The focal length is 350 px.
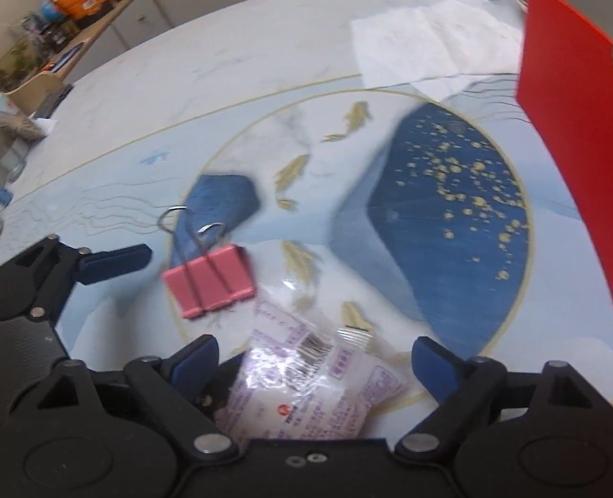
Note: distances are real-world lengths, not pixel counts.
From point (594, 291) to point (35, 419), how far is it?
0.243 metres

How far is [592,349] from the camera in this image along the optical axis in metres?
0.138

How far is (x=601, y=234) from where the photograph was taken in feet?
0.498

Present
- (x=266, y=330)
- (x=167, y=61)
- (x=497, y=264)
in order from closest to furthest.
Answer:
(x=266, y=330) < (x=497, y=264) < (x=167, y=61)

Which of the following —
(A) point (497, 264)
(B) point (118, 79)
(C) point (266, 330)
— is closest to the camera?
(C) point (266, 330)

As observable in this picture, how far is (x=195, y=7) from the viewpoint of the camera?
38.36 inches

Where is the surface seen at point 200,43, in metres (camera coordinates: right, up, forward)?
(-0.151, 0.291, 0.422)

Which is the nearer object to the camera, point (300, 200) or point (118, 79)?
point (300, 200)

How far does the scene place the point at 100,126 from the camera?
1.306 feet

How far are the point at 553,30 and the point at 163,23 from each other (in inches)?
48.63

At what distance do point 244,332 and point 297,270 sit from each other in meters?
0.049

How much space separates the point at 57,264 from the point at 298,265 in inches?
6.08

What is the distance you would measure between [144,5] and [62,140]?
776 millimetres

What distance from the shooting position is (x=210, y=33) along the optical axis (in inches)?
16.95

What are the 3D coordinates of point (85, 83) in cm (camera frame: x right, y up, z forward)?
(-42.4, 31.9, 52.4)

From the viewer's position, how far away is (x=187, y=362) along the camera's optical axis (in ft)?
0.354

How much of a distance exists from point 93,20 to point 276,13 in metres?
0.806

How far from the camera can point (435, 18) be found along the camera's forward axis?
30.1 centimetres

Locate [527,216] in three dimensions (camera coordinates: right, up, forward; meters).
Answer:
(0.135, 0.021, 0.185)

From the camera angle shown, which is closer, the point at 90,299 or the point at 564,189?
the point at 564,189

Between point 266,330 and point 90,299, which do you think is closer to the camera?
point 266,330

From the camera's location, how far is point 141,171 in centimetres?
31.1

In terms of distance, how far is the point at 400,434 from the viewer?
0.499ft
